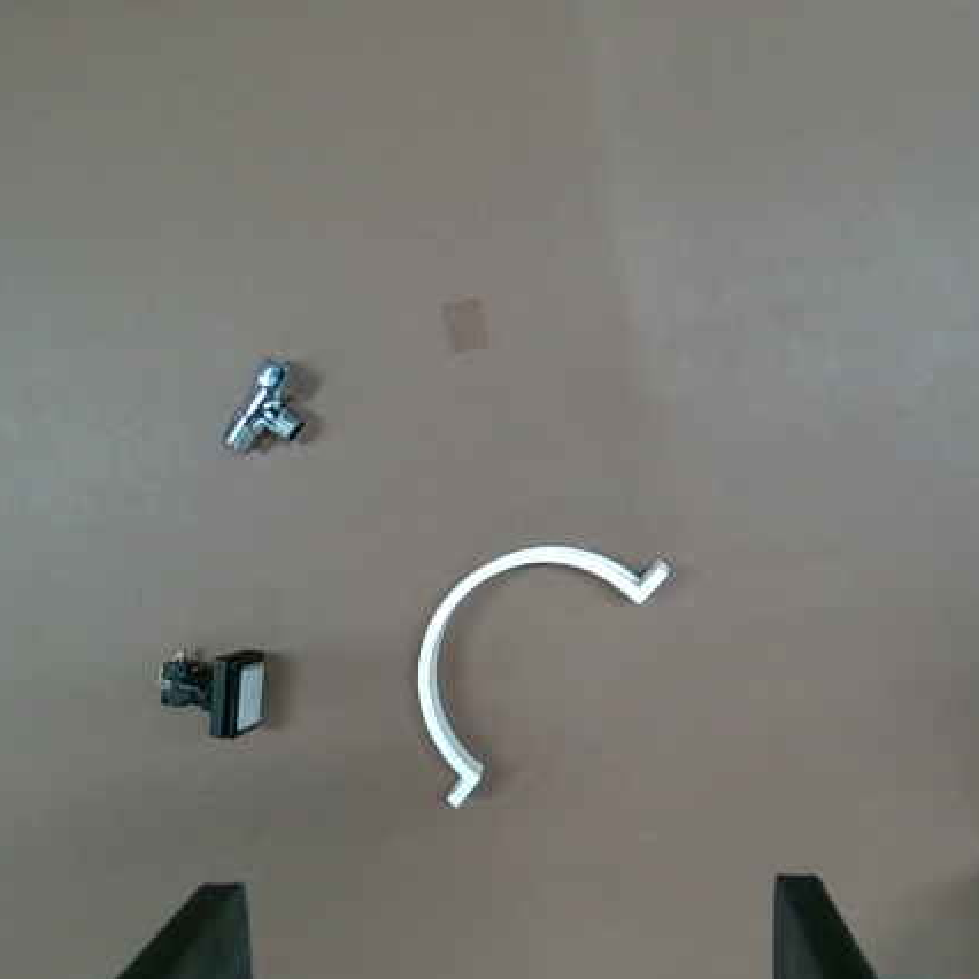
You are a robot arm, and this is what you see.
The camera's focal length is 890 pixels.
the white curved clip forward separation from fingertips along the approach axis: 15.0 inches
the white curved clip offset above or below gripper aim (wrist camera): 0.5 inches up
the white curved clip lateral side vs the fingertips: right
